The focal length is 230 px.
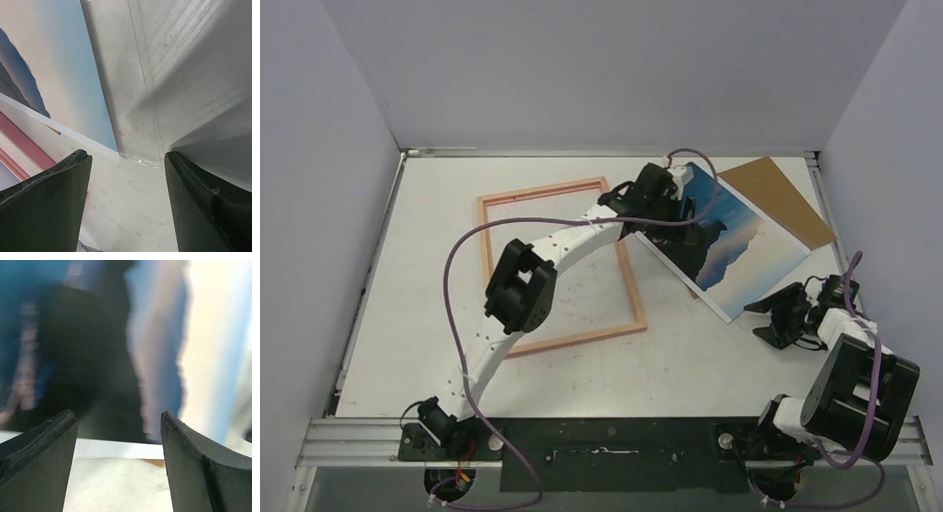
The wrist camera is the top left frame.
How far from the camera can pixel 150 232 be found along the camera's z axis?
11.02 inches

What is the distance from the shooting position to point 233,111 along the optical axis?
0.333 feet

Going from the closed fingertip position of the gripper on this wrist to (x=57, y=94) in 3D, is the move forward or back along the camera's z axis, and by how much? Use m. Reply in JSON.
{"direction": "forward", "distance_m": 0.057}

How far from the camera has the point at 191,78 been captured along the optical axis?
0.105 metres

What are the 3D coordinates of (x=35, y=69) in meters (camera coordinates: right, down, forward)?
(-0.080, -0.050, 0.202)

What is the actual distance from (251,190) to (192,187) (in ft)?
0.184

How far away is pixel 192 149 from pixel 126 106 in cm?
5.1

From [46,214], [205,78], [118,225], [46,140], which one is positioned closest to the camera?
[46,214]

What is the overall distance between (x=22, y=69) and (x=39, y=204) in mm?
183

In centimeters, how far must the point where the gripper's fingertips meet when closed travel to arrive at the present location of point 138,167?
4.8

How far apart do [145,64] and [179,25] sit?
0.097ft

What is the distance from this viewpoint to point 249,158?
112mm

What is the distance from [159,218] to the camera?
0.234m

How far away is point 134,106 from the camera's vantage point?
14.6 centimetres

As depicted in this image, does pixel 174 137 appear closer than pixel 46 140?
Yes

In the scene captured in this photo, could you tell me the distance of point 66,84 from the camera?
18.3 centimetres

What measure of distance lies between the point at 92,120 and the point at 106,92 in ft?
0.151

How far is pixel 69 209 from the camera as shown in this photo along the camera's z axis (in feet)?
0.335

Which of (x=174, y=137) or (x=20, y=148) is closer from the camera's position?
(x=174, y=137)

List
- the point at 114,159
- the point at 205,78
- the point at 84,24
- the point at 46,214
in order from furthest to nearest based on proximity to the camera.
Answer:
the point at 114,159, the point at 84,24, the point at 205,78, the point at 46,214

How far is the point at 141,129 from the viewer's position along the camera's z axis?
15.6cm

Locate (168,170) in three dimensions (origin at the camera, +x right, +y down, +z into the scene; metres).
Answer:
(0.027, 0.028, 0.141)

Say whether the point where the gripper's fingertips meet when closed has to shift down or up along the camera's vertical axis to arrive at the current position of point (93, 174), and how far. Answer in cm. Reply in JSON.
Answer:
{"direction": "down", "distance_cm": 4.1}

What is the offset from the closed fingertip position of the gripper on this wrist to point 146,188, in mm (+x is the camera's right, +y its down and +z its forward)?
(18, 39, 59)

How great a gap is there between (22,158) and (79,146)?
34.2 cm

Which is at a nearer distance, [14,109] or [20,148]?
[14,109]

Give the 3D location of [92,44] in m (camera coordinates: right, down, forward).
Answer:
(-0.020, -0.048, 0.135)
